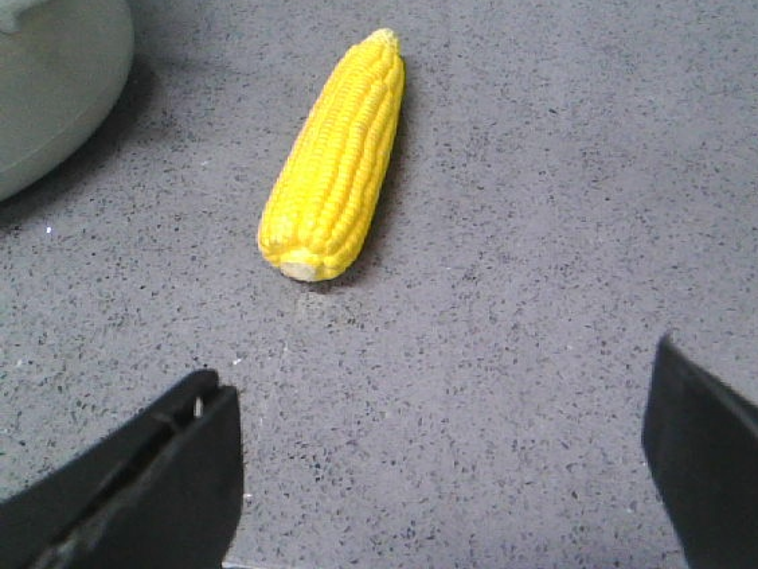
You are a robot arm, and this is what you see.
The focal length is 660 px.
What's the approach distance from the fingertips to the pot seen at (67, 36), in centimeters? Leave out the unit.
25.5
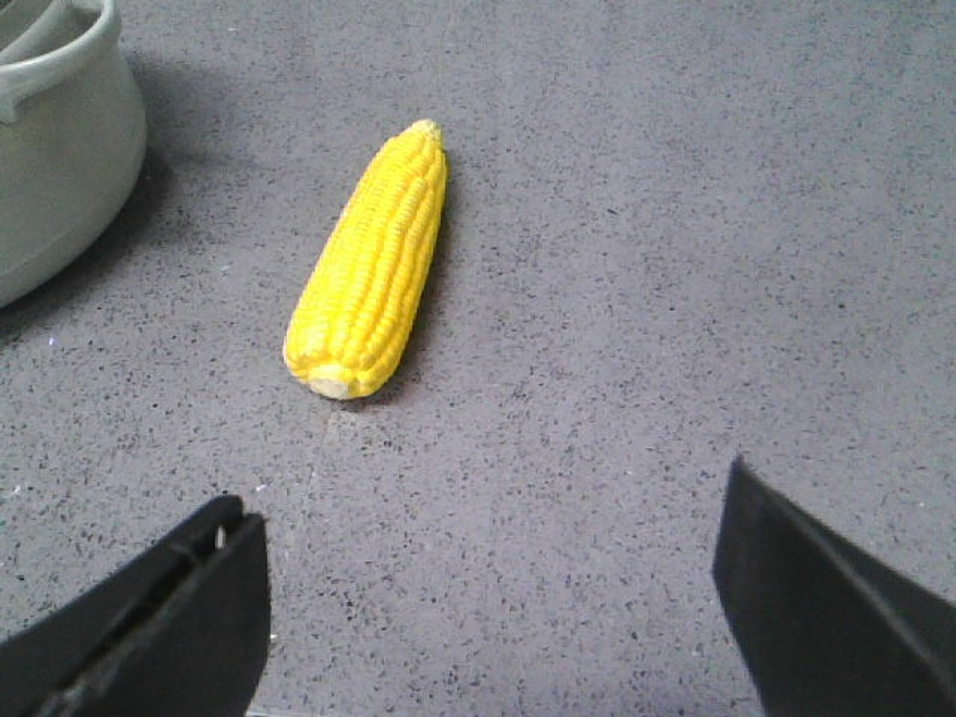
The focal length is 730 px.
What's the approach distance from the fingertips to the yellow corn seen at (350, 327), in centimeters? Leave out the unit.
19.2
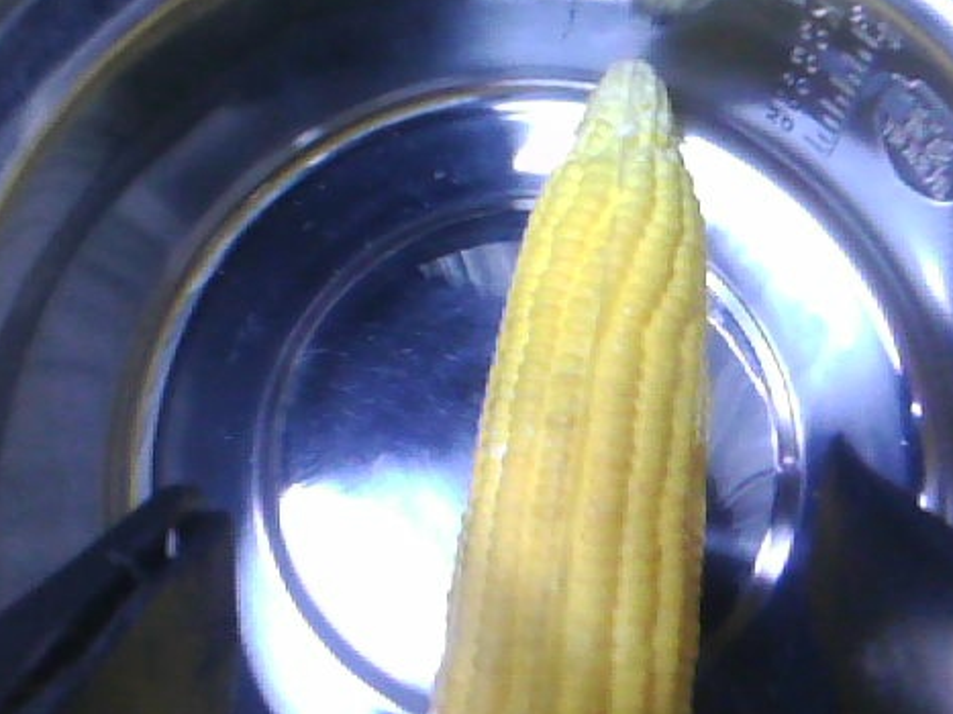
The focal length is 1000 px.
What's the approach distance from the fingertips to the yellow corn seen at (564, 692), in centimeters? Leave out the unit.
1.1
